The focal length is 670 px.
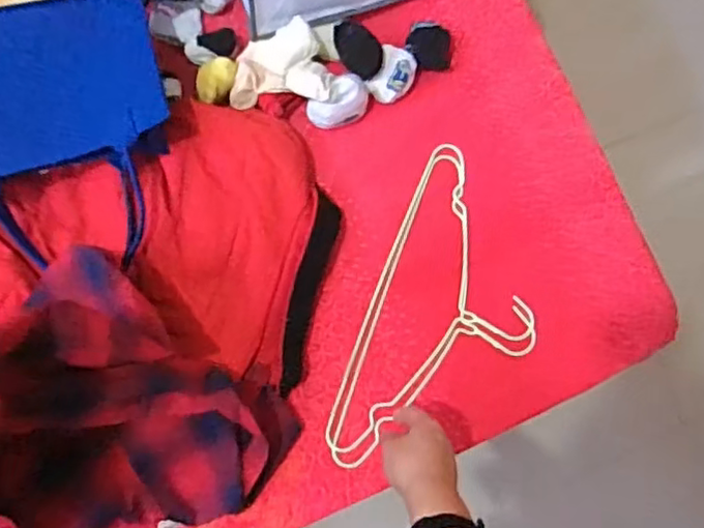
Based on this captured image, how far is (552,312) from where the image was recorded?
0.904 m

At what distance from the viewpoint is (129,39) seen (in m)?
0.807

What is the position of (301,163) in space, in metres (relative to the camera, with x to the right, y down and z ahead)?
(-0.067, -0.134, 0.884)

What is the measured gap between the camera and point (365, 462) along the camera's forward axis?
0.856 metres

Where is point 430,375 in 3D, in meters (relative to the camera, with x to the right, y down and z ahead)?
(0.104, 0.147, 0.882)

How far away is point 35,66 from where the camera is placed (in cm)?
80.9

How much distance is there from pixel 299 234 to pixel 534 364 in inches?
14.25

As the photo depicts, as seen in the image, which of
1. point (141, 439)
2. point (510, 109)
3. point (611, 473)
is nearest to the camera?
point (141, 439)

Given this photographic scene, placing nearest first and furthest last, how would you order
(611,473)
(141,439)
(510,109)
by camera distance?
(141,439) < (510,109) < (611,473)

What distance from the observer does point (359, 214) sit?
914 millimetres

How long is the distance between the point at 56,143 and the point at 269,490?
1.648 feet

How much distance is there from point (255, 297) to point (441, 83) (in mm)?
405

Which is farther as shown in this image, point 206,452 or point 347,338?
point 347,338

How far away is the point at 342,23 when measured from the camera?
914 mm

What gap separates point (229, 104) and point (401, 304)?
1.161ft

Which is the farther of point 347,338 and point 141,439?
point 347,338

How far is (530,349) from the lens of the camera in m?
0.898

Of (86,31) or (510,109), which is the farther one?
(510,109)

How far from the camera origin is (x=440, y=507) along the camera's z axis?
0.601m

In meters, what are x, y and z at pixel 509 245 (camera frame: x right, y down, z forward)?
(0.218, -0.025, 0.919)

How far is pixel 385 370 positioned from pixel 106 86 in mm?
496

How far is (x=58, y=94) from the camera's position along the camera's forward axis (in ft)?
2.635
